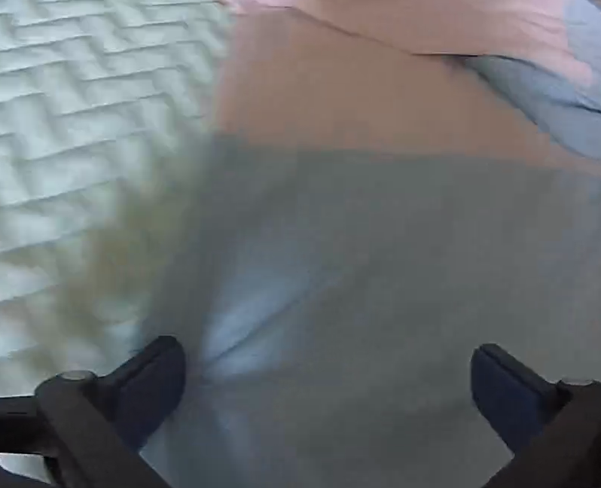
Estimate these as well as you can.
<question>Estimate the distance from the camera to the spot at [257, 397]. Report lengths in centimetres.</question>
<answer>14.2</answer>
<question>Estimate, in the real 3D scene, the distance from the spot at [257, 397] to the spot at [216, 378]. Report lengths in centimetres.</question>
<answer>1.1</answer>
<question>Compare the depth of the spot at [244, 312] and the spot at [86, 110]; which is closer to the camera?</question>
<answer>spot at [244, 312]</answer>
